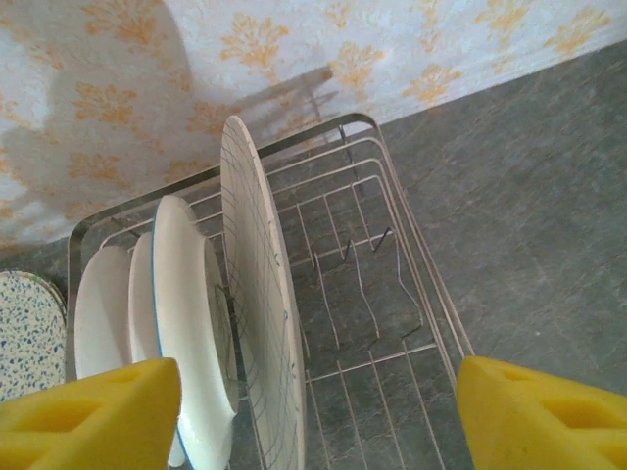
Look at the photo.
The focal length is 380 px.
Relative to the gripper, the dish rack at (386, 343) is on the right.
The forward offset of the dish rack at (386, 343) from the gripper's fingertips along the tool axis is 20.8 cm.
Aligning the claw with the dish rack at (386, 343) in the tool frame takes 6.4 cm right and 17.8 cm down.
